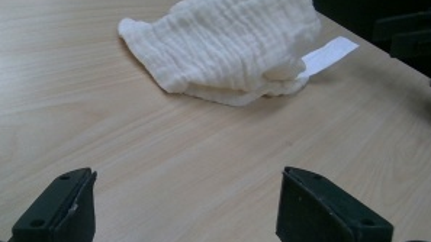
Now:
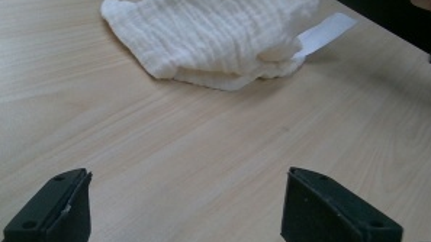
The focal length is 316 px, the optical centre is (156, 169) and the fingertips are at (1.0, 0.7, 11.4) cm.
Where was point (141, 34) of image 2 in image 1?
[155, 51]
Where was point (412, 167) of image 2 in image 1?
[411, 184]
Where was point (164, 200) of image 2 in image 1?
[174, 203]
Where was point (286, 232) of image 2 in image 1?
[281, 231]
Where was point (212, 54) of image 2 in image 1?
[221, 71]
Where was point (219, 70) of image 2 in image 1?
[227, 86]
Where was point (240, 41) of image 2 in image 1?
[247, 60]
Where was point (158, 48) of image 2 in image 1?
[171, 65]
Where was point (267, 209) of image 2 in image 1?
[270, 216]
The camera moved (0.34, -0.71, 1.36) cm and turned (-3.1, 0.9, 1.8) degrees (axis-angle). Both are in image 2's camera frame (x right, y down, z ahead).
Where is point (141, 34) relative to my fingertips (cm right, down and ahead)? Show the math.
Same point in image 1: (155, 51)
Lens distortion: small
Without the rotation = (155, 51) rotated by (3.1, -0.9, -1.8) degrees = (146, 31)
Shift in x = 146 - 141 = 5 px, too small to triangulate
Estimated depth ≈ 24.9 cm
Right of the camera ≈ -1.2 cm
Down from the camera ≈ -10.8 cm
From the fingertips = (right, down, depth) - fingertips = (-1.2, -10.8, 24.9) - (1.0, 0.7, 11.4) = (-2.2, -11.5, 13.5) cm
Between the fingers? no
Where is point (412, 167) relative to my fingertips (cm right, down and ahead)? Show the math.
Same point in image 1: (411, 184)
Lens distortion: small
Without the rotation = (411, 184) rotated by (3.1, -0.9, -1.8) degrees = (403, 159)
Shift in x = 403 - 412 = -9 px, too small to triangulate
Estimated depth ≈ 25.6 cm
Right of the camera ≈ 21.0 cm
Down from the camera ≈ -0.2 cm
From the fingertips = (right, down, depth) - fingertips = (21.0, -0.2, 25.6) - (1.0, 0.7, 11.4) = (20.0, -0.9, 14.2) cm
Between the fingers? no
